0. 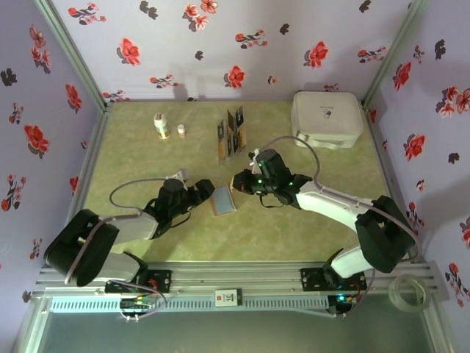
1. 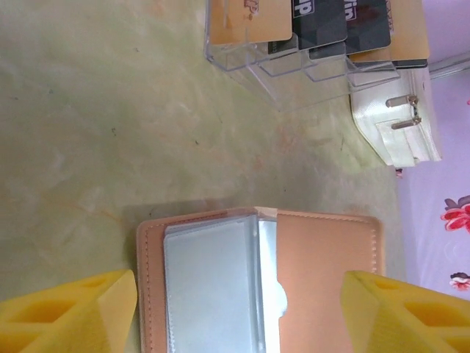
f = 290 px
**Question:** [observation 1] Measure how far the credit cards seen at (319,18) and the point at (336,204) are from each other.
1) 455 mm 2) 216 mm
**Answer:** 2)

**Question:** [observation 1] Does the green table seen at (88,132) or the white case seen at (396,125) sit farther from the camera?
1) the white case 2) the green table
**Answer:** 1)

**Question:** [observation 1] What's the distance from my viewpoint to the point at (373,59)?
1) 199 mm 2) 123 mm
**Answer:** 1)

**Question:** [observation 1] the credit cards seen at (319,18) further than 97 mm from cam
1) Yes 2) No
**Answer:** 1)

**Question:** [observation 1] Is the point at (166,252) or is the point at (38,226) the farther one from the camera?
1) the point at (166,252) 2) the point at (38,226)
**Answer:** 1)

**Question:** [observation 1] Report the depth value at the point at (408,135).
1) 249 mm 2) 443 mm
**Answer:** 2)

